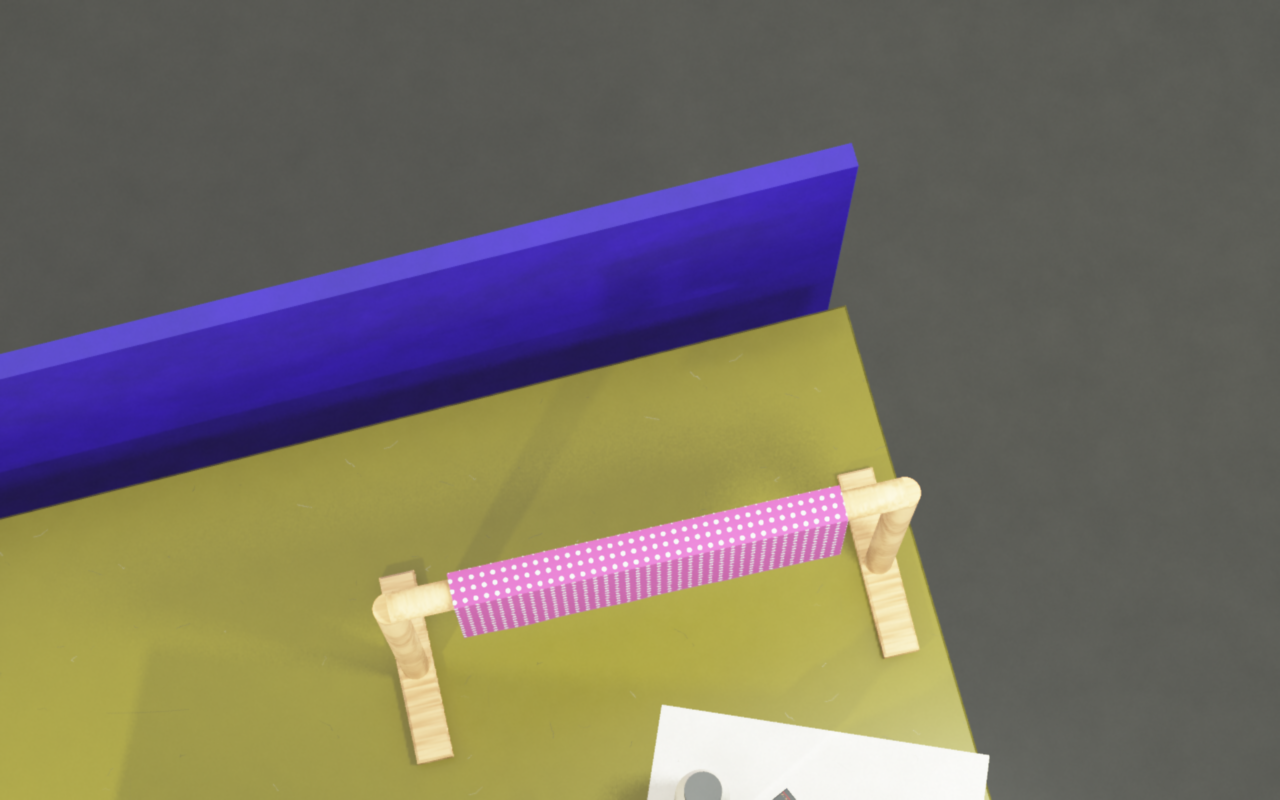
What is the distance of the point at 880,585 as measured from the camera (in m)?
2.30

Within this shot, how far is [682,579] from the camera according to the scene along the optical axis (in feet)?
6.93

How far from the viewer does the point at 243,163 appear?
10.772 feet

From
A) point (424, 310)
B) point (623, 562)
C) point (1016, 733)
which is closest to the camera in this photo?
point (623, 562)

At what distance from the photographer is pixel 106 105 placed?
3303 millimetres

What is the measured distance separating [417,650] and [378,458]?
224mm

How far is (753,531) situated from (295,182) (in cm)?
137.1

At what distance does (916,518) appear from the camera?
3166 mm

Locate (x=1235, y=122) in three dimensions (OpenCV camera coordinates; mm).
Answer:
(712, -332, 3293)

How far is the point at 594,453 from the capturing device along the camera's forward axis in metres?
2.35

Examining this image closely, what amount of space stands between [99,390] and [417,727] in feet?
1.24

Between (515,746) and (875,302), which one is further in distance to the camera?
(875,302)

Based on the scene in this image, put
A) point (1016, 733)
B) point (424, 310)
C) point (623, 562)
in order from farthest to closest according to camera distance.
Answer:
point (1016, 733) → point (424, 310) → point (623, 562)

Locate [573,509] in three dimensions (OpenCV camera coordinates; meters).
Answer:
(-0.056, 0.093, 2.333)

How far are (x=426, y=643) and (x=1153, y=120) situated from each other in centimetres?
138.6

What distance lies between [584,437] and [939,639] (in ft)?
1.13

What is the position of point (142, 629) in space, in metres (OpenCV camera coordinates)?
(-0.417, 0.192, 2.306)

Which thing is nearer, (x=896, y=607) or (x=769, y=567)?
(x=769, y=567)

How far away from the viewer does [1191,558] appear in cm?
315.3

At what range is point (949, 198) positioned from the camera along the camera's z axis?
10.724ft

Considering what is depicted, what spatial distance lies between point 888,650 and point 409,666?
398mm

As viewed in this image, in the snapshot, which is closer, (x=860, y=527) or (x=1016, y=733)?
(x=860, y=527)

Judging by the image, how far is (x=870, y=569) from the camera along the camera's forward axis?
2.30 m
